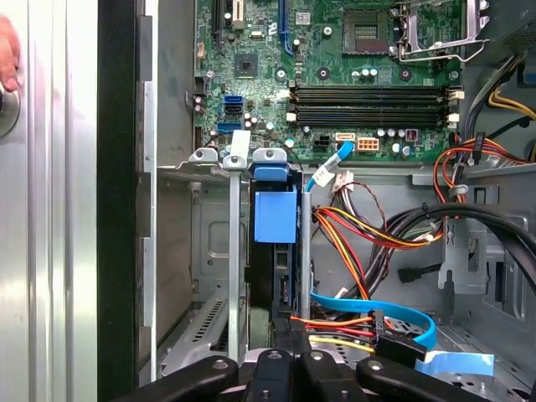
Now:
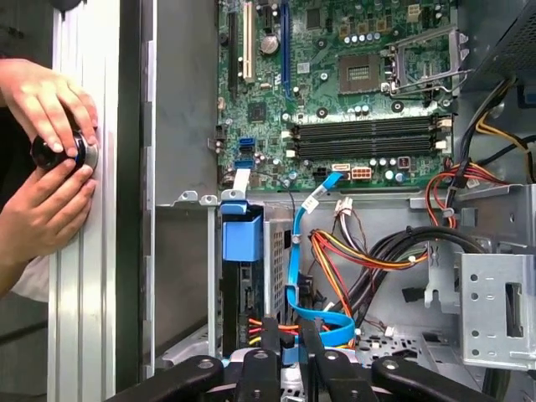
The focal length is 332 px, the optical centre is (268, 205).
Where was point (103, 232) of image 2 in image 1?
[30, 208]
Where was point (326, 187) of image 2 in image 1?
[340, 156]
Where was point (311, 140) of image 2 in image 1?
[311, 103]
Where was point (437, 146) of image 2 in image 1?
[450, 118]
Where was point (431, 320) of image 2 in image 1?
[424, 300]
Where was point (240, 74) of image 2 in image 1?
[228, 17]
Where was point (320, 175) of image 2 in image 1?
[322, 144]
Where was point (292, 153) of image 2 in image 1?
[293, 117]
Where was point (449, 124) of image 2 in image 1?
[462, 96]
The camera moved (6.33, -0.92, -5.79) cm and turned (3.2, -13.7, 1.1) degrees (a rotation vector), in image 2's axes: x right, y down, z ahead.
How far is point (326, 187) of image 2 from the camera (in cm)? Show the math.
Match in image 1: (340, 156)
Lens distortion: small
With the camera's turn undone = (340, 156) rotated by (-3.2, 13.7, -1.1) degrees = (428, 169)
Shift in x = 428 - 326 = 102 px
Pixels from centre = 428 - 268 = 160 px
Depth = (focal length × move right - pixels from centre × move ahead) / shift = (332 × 6.33 - 160 × (-5.79)) / 102 = (2101.56 - (-926.4)) / 102 = 3027.96 / 102 = 29.7 cm
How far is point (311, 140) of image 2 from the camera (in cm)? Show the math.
Match in image 1: (311, 103)
Lens distortion: small
With the camera's turn undone = (311, 103) rotated by (-3.2, 13.7, -1.1) degrees = (393, 116)
Shift in x = 393 - 311 = 82 px
Pixels from centre = 393 - 268 = 125 px
Depth = (focal length × move right - pixels from centre × move ahead) / shift = (332 × 6.33 - 125 × (-5.79)) / 82 = (2101.56 - (-723.75)) / 82 = 2825.31 / 82 = 34.5 cm
